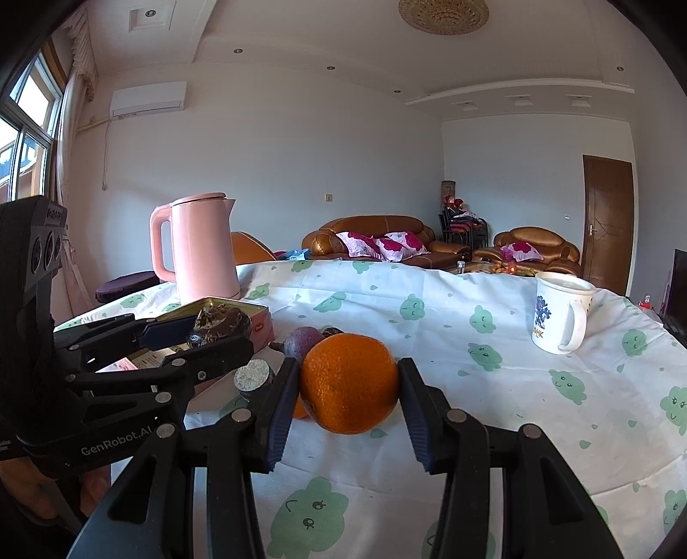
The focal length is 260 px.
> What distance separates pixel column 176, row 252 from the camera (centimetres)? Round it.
45cm
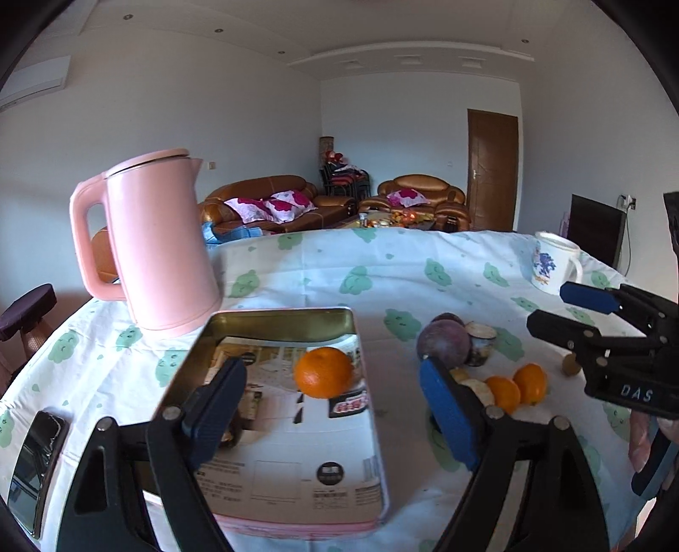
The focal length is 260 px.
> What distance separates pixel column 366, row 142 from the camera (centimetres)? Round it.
394cm
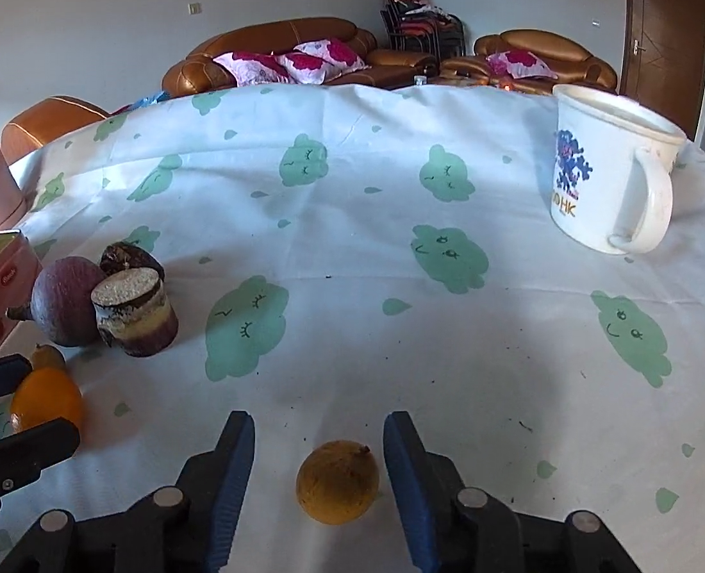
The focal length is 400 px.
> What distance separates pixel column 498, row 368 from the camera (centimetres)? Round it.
16cm
